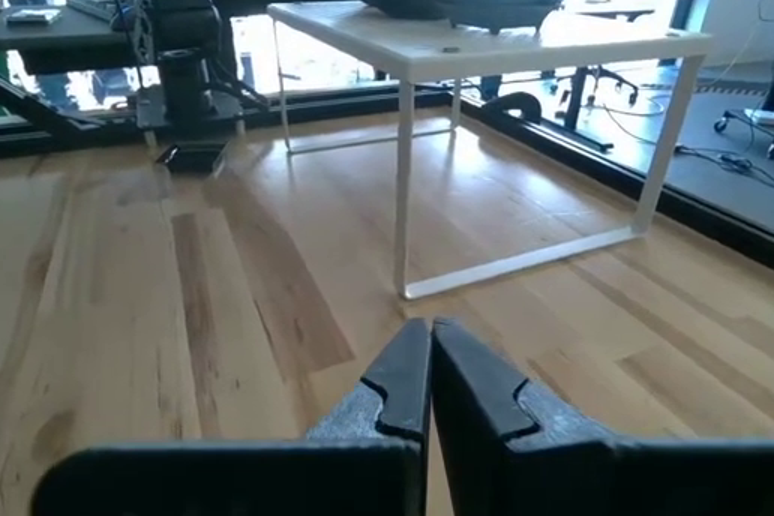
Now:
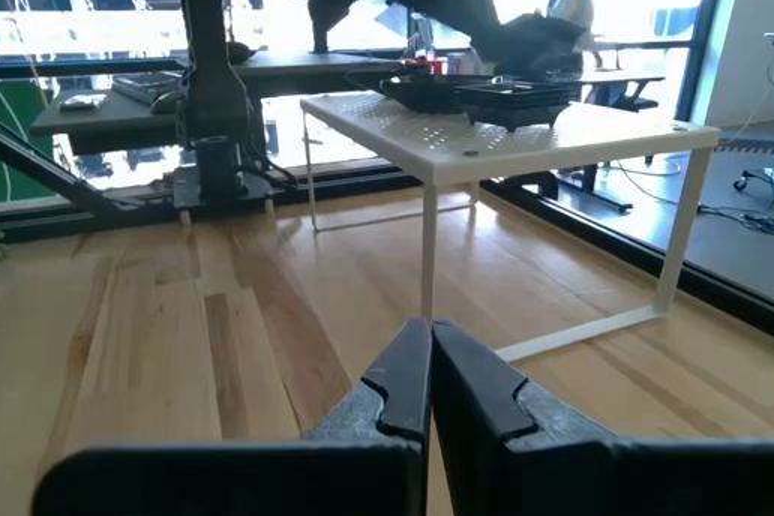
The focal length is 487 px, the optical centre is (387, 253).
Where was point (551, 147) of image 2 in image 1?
[536, 47]
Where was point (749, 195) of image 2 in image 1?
[727, 137]
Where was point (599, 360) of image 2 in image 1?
[575, 277]
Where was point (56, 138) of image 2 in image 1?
[5, 55]
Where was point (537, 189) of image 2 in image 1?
[519, 114]
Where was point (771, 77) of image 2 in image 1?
[761, 13]
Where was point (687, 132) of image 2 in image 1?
[681, 38]
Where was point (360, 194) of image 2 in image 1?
[336, 117]
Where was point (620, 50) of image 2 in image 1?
out of view
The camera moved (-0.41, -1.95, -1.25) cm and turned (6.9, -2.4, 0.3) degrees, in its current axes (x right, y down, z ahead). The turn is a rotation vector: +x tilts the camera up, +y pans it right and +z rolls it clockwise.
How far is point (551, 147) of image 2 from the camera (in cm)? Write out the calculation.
In image 1: (536, 47)
Lens distortion: small
With the camera's turn undone = (536, 47) rotated by (-6.9, 2.4, -0.3) degrees = (551, 110)
Parallax in y = 110 - 147 = -37 px
Pixels from centre = 110 - 253 = -143 px
Depth = (focal length * move down - pixels from centre * move ahead) / parallax = (487 * (-1.95) - (-143) * (-1.25)) / (-37) = (-949.65 - 178.75) / (-37) = -1128.4 / (-37) = 30.5 cm
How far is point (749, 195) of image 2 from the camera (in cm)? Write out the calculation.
In image 1: (727, 137)
Lens distortion: small
With the camera's turn undone = (727, 137) rotated by (-6.9, 2.4, -0.3) degrees = (750, 193)
Parallax in y = 193 - 195 = -2 px, too small to triangulate
Estimated depth ~ 314.9 cm
